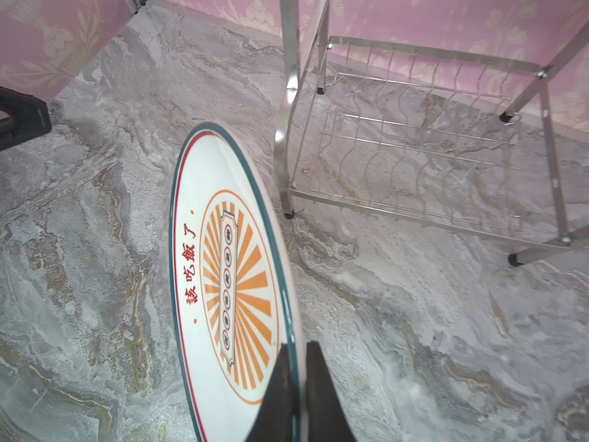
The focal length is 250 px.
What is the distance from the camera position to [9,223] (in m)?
0.380

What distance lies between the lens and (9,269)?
13.99 inches

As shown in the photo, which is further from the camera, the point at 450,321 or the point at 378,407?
the point at 450,321

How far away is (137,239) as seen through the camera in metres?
0.363

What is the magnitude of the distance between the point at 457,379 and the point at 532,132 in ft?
1.248

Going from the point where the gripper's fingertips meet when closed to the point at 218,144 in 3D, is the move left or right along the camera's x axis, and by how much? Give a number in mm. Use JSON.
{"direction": "left", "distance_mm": 44}

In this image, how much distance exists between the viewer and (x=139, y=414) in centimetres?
29.2

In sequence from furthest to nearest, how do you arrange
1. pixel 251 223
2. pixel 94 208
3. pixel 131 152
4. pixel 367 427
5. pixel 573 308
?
pixel 131 152
pixel 94 208
pixel 573 308
pixel 367 427
pixel 251 223

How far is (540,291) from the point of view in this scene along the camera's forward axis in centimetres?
31.6

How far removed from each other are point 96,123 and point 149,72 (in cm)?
13.1

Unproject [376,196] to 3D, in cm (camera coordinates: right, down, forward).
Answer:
(12.2, -3.5, 36.9)

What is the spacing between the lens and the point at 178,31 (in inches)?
20.07

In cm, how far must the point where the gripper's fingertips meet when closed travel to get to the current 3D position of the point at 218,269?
10.4

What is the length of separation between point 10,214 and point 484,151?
741 mm

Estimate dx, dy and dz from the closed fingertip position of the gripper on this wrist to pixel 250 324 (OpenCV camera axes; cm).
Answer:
(-2.5, 0.5, 4.4)

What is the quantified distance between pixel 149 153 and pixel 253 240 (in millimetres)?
374

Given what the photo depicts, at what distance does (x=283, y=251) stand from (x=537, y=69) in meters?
0.469

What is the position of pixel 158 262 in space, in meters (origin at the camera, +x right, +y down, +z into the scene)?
(-0.190, 0.053, 0.351)

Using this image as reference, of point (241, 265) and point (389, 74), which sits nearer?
point (241, 265)

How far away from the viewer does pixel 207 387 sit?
0.606 feet

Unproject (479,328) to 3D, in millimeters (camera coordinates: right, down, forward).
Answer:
(228, 124, 306)

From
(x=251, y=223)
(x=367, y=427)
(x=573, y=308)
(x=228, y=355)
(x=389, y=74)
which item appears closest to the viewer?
(x=251, y=223)

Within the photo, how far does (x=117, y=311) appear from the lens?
0.331 metres

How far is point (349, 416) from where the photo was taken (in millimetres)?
283

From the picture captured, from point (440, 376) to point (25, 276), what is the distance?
1.821 feet

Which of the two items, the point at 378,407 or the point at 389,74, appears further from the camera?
the point at 389,74

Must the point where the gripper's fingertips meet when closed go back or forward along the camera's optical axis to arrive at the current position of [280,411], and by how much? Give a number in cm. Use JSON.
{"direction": "back", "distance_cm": 3.1}
